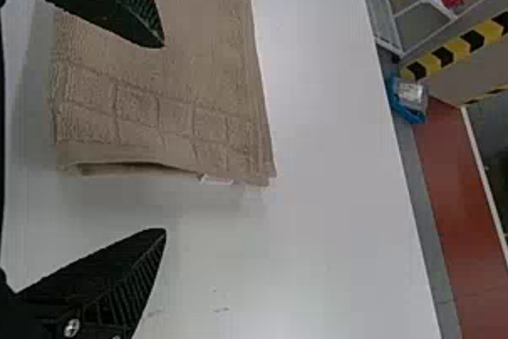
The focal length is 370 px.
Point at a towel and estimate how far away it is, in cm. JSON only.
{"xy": [158, 111], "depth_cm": 26.4}
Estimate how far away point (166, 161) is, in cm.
23.4
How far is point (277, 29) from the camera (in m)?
0.405
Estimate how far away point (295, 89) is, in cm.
39.1
